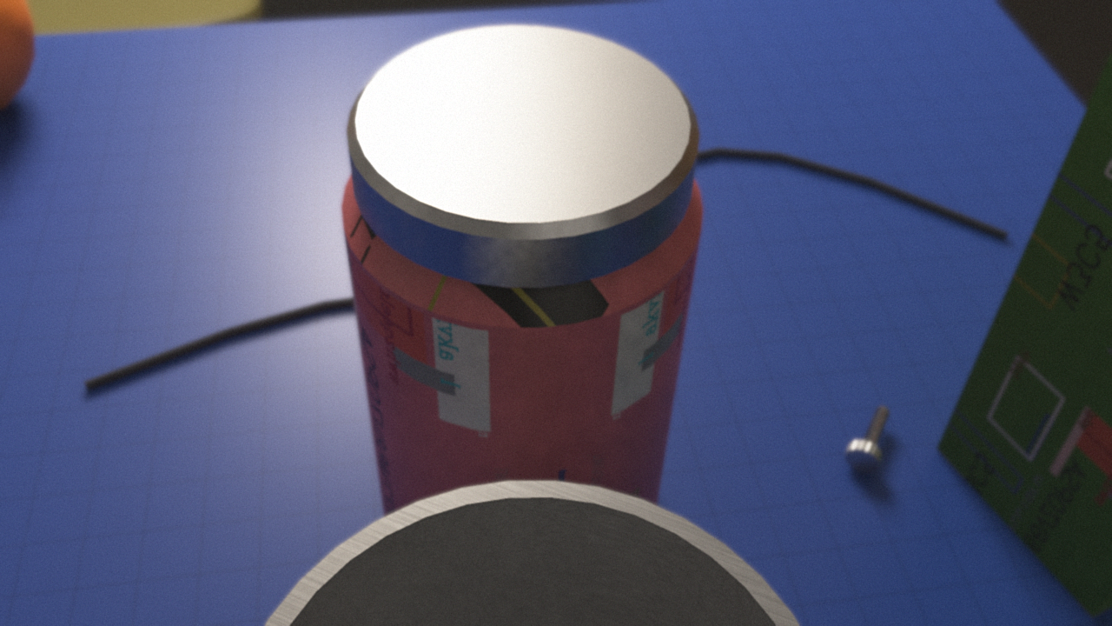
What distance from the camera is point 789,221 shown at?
378 mm

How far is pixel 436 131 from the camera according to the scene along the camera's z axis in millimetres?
199

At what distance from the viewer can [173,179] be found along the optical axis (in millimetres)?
384

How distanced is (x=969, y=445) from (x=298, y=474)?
18.0 centimetres

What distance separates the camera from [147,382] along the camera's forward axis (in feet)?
1.05

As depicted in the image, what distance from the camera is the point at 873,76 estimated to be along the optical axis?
1.451 ft

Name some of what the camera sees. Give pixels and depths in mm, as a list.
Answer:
- jar (520,261): 186 mm

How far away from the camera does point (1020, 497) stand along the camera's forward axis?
0.28m

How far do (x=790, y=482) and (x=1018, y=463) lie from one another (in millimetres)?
58

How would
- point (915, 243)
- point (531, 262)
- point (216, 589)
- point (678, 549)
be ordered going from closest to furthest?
point (678, 549) → point (531, 262) → point (216, 589) → point (915, 243)

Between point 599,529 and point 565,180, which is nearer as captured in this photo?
point 599,529

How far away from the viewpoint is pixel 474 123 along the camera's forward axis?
20.1 cm

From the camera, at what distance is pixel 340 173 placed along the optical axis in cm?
38.9

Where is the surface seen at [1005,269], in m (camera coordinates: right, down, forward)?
(0.148, -0.014, 0.364)

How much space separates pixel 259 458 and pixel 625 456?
11.8 cm

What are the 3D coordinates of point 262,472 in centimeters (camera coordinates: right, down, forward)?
(-7.9, 4.3, 29.8)

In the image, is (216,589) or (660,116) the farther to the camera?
(216,589)
